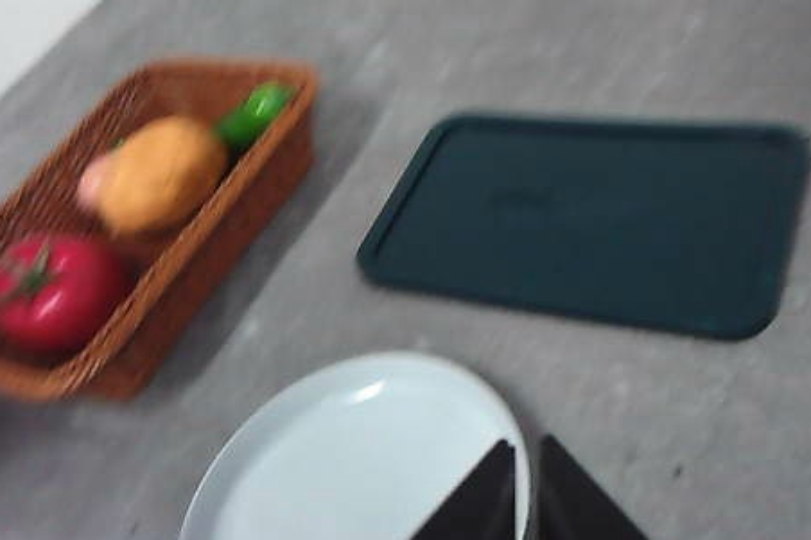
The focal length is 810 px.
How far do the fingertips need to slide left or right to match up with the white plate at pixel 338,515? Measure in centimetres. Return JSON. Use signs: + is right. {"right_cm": -9.5}
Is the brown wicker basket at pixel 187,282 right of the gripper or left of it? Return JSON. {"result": "left"}
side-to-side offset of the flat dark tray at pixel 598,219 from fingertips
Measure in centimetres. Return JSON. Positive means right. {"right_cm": 4.7}
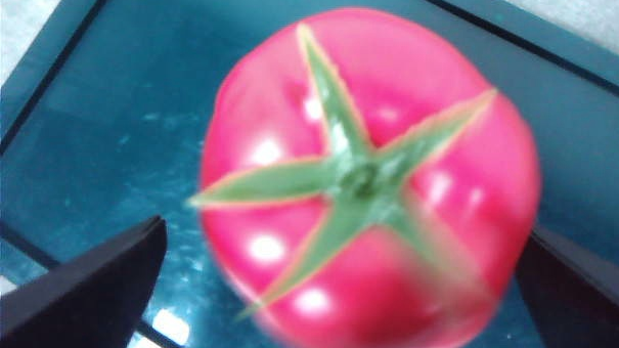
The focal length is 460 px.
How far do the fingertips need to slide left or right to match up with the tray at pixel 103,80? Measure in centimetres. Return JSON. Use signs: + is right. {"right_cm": -8.1}
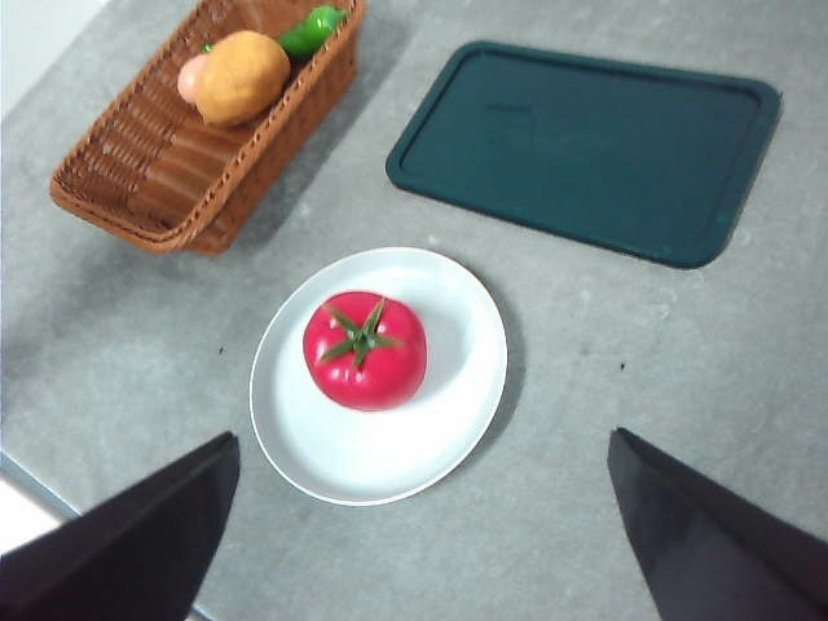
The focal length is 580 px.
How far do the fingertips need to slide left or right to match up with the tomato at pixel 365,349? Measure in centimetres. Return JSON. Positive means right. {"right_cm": -3.7}
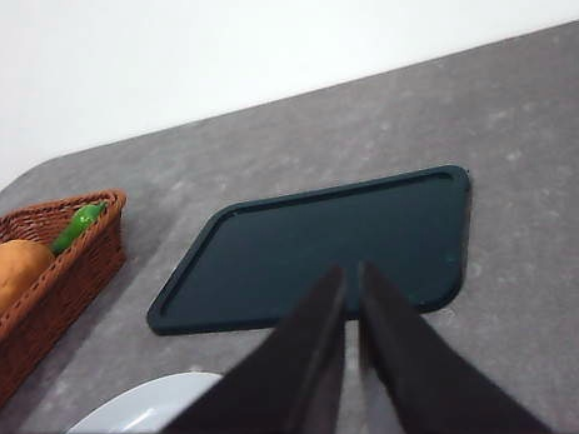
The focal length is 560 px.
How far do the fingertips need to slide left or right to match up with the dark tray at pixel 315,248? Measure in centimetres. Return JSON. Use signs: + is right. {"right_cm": -2.8}
